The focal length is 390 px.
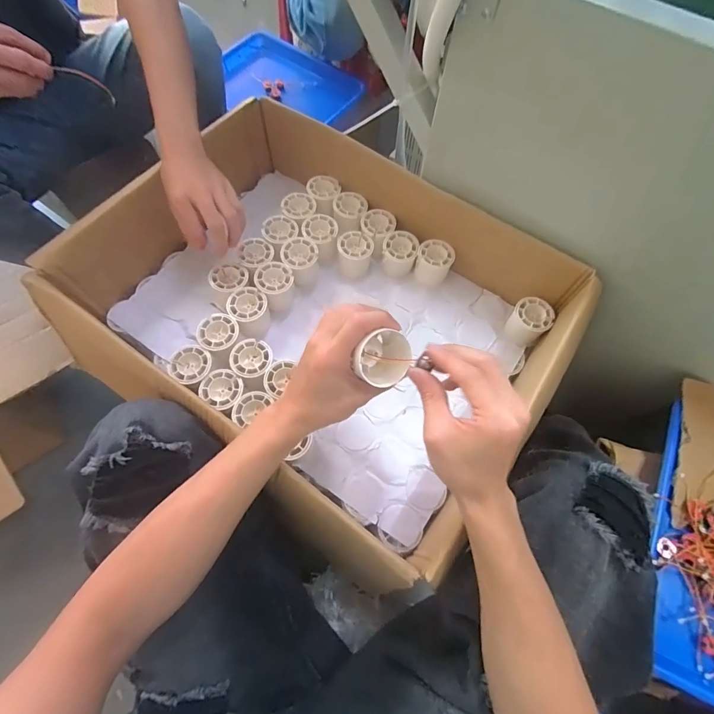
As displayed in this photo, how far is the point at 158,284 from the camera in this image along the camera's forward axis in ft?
2.014

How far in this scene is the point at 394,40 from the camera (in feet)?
1.491

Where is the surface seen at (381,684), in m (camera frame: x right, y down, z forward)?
(0.024, 0.322, 0.382)

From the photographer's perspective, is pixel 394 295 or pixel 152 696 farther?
pixel 394 295

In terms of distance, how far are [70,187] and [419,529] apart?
3.154 ft

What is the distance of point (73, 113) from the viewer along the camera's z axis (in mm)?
745

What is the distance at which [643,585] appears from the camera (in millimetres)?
330

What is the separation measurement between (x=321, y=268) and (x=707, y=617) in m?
0.646

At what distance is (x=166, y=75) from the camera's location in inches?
19.80

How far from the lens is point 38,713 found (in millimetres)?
245

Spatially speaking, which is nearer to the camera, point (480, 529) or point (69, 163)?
point (480, 529)

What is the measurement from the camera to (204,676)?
368mm

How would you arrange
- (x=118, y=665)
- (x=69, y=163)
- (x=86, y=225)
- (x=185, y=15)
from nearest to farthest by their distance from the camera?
(x=118, y=665) → (x=86, y=225) → (x=185, y=15) → (x=69, y=163)

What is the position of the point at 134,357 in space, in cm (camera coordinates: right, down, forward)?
(-23.9, 0.0, 41.8)

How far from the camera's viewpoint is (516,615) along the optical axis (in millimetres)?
294

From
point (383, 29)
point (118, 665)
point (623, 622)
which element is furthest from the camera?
point (383, 29)

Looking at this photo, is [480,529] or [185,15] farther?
[185,15]

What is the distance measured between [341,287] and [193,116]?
1.003 feet

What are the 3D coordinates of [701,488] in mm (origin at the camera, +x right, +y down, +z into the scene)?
(430, 164, 484)

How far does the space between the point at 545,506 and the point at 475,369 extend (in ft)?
0.572

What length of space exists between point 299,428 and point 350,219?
384mm

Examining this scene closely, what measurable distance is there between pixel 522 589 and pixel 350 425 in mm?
279

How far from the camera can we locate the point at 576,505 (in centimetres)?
35.1
